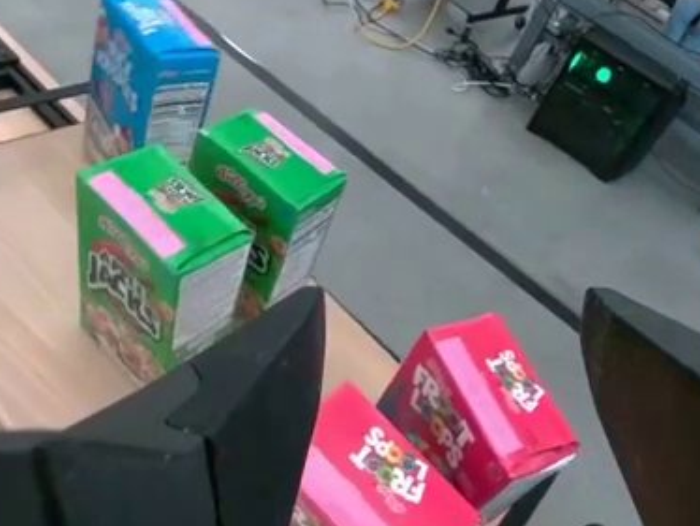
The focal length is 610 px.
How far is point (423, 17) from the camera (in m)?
3.53
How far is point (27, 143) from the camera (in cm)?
42.2
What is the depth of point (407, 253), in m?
2.07
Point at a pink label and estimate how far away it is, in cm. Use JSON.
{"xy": [122, 199], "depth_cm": 26.3}
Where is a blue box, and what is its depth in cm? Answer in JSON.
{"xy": [156, 58], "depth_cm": 34.4}
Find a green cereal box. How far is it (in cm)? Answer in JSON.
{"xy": [163, 238], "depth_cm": 25.7}
